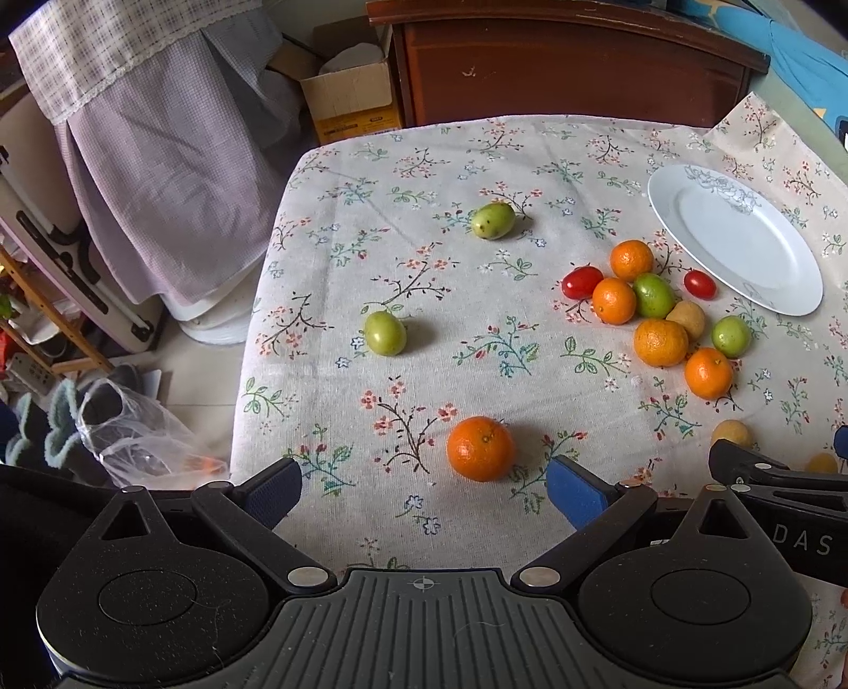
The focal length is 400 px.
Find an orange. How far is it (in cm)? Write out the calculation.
Position in the image: (481, 448)
Opposite edges: (448, 438), (513, 460)
Apparent size = √((513 - 448)² + (460 - 438)²) = 69 px
Physical size ≈ 3.3 cm
Distance = focal length · physical size / apparent size = 400 · 3.3 / 69 = 19.1 cm
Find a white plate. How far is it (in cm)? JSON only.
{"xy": [725, 226], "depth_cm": 27.7}
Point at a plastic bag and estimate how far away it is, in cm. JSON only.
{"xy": [142, 445], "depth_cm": 42.4}
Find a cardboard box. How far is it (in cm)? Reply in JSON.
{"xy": [354, 101], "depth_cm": 45.6}
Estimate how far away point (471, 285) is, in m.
0.27
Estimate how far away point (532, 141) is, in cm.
35.6
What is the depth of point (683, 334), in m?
0.20
